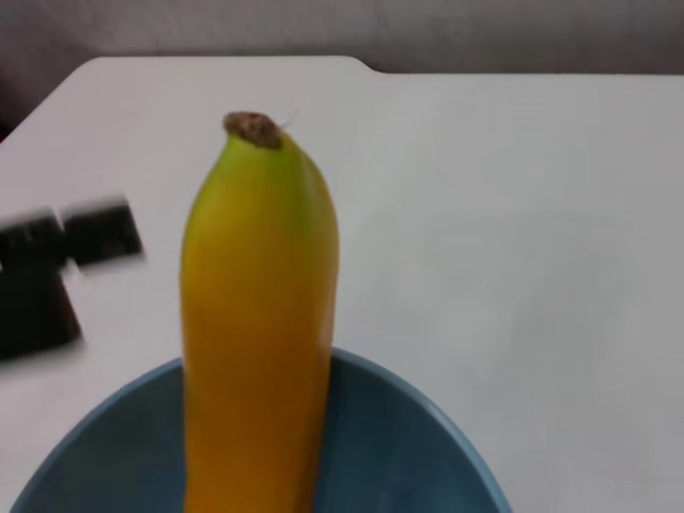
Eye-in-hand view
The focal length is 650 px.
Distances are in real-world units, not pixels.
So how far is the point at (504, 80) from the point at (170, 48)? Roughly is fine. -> Approximately 37 cm
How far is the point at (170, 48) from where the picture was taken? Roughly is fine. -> Approximately 66 cm
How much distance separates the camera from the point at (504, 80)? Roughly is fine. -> Approximately 46 cm
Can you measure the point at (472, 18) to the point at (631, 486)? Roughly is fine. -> Approximately 35 cm
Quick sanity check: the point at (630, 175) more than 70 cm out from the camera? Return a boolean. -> False
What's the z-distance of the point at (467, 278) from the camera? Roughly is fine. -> Approximately 36 cm
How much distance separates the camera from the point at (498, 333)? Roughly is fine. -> Approximately 33 cm
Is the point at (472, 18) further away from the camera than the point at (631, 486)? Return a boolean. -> True
